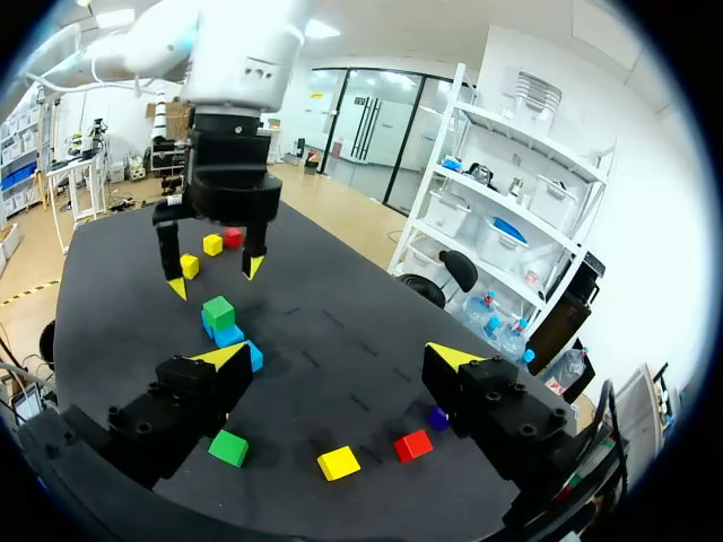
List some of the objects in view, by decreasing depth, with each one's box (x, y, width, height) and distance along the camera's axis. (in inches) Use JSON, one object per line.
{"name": "white plastic storage bin", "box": [402, 237, 46, 49], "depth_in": 63.0}
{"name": "white plastic storage bin", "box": [424, 191, 47, 46], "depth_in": 55.6}
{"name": "white metal shelf", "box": [412, 219, 134, 90], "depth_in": 54.6}
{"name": "white plastic storage bin", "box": [476, 218, 52, 53], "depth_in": 48.1}
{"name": "white metal shelf", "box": [434, 165, 146, 89], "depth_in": 44.8}
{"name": "clear plastic water bottle", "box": [499, 318, 29, 43], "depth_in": 39.5}
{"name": "red cube", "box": [224, 228, 20, 20], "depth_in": 18.1}
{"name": "yellow cube", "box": [203, 234, 20, 22], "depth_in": 16.4}
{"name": "yellow cube", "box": [181, 254, 19, 26], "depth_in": 13.6}
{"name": "blue cube", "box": [214, 325, 31, 24], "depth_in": 10.5}
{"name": "green cube", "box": [203, 296, 32, 36], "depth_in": 10.0}
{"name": "blue cube", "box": [246, 341, 17, 32], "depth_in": 10.0}
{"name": "purple cube", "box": [427, 406, 23, 24], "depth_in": 9.7}
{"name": "red cube", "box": [394, 429, 39, 34], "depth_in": 7.9}
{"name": "yellow cube", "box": [317, 446, 43, 35], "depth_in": 6.7}
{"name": "green cube", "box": [209, 430, 40, 37], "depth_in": 6.0}

